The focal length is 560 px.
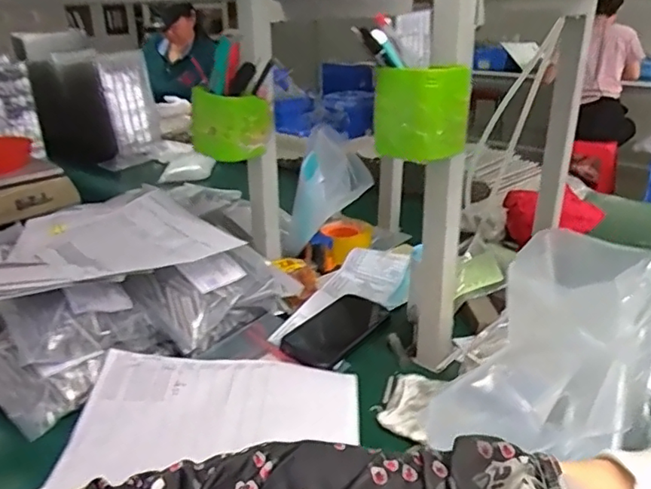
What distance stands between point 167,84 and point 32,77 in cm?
117.1

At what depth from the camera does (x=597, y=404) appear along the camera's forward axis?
416 millimetres

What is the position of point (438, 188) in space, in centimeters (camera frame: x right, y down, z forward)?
(12.2, -6.0, 59.7)

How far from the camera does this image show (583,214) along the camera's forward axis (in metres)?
1.045

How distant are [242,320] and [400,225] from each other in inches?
17.90

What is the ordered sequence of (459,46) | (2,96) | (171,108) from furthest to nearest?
1. (171,108)
2. (2,96)
3. (459,46)

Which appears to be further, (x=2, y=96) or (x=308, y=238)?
(x=2, y=96)

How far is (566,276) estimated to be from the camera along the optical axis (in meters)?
0.514

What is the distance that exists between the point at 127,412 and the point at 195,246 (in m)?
0.230

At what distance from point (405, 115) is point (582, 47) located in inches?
16.73

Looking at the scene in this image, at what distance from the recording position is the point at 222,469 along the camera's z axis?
24.6cm

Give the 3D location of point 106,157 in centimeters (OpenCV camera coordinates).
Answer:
(-72.9, -28.9, 186.3)

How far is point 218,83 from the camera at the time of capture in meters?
0.702

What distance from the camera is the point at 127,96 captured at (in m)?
1.912

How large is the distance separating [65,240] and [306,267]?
0.379 m

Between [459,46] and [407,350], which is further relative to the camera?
[407,350]

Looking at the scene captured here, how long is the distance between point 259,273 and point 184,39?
2173 millimetres

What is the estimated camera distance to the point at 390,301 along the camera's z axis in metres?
0.845

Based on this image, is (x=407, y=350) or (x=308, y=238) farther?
(x=308, y=238)

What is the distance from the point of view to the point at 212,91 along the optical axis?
710 millimetres

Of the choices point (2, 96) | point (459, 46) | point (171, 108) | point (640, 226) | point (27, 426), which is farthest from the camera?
point (171, 108)

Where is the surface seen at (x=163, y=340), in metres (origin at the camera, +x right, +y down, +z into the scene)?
(-0.214, 0.127, 0.736)

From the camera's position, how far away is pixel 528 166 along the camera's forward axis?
99.7 cm
